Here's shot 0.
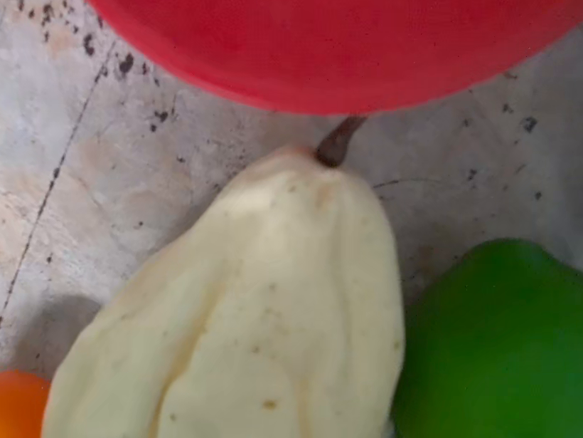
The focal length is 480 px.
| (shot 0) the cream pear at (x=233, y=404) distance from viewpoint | 6.9 centimeters. |
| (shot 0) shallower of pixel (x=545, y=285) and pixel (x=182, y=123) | Pixel (x=545, y=285). |
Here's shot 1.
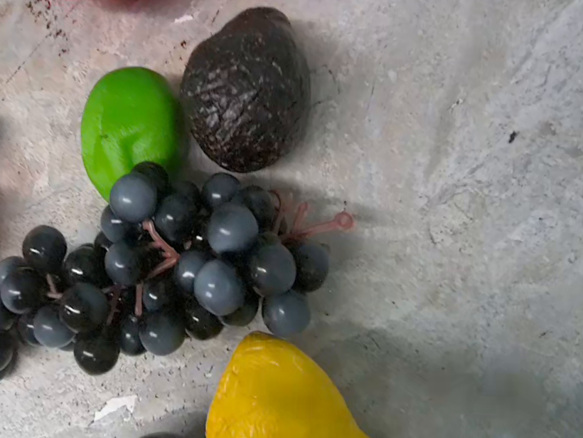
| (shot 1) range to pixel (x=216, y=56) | 19.9 centimeters. |
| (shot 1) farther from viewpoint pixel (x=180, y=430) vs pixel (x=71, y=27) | Pixel (x=71, y=27). |
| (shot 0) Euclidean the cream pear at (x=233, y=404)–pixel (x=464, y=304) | 5.1 centimeters. |
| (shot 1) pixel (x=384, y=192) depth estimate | 23.0 centimeters. |
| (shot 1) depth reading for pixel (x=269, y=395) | 15.5 centimeters. |
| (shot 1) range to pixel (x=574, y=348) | 20.1 centimeters. |
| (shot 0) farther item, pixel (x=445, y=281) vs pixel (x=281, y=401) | Pixel (x=445, y=281). |
